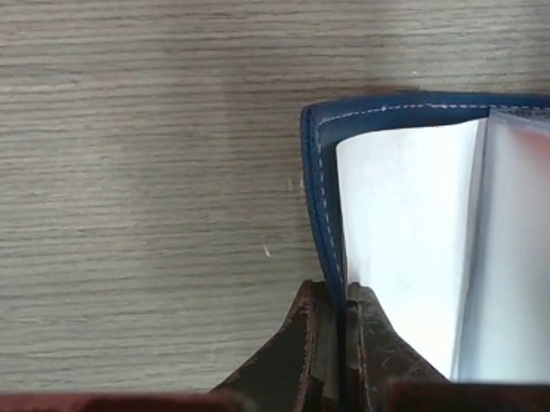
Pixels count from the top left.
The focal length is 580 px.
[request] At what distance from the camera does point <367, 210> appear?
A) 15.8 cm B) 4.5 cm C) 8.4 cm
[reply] A
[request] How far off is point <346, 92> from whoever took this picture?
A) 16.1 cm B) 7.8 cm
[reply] A
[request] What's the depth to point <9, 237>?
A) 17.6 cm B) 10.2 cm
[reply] A
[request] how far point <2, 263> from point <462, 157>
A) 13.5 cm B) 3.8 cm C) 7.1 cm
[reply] A
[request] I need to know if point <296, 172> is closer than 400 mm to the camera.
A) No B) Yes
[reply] B
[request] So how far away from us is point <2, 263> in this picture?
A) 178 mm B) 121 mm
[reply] A
